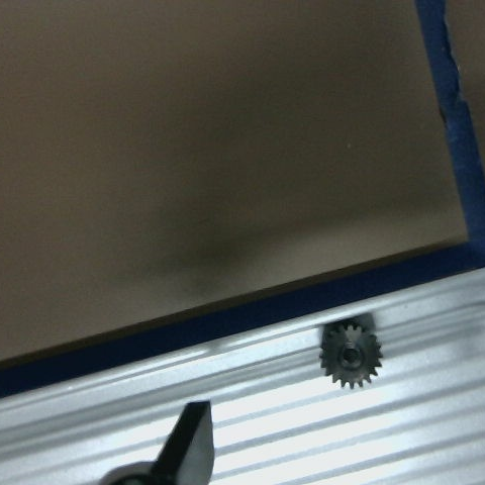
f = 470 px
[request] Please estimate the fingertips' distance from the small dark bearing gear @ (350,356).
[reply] 0.7 inches
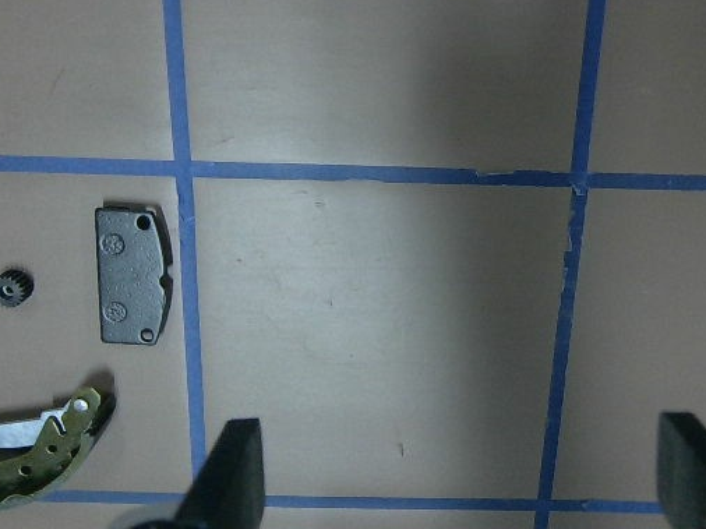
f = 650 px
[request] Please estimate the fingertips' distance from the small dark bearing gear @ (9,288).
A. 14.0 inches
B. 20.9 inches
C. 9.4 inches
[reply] A
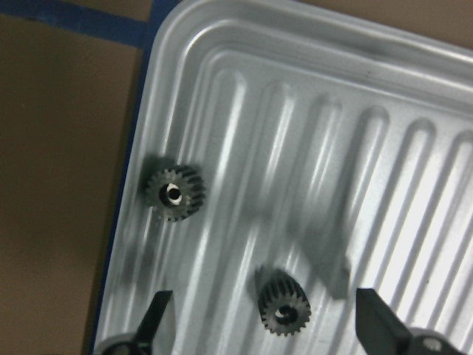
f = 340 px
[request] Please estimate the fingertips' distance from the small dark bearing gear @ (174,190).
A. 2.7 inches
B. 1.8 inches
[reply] A
